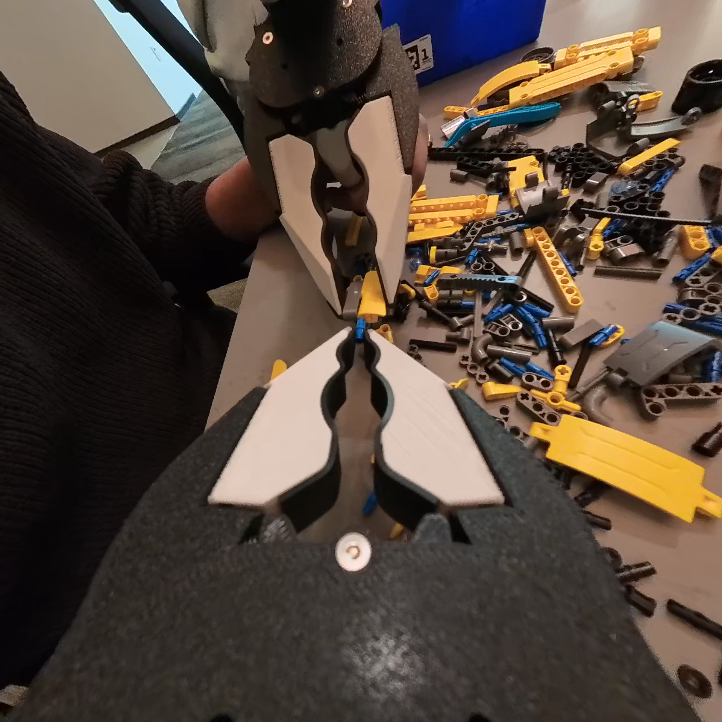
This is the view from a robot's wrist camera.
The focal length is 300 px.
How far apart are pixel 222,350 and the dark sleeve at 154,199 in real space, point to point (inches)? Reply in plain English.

distance from pixel 222,350 to the dark sleeve at 154,199 is roughly 7.1 inches

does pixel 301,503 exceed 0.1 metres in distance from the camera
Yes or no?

no

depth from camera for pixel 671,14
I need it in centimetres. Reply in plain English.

Seen from the camera, pixel 671,14 lies at a depth of 28.9 centimetres.

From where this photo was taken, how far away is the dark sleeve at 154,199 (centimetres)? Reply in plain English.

The dark sleeve at 154,199 has a depth from the camera of 33.7 centimetres.

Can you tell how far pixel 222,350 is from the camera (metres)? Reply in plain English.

The camera is separated from pixel 222,350 by 0.384 metres.

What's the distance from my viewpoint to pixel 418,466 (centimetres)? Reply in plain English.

Pixel 418,466 is at a depth of 7.2 centimetres.

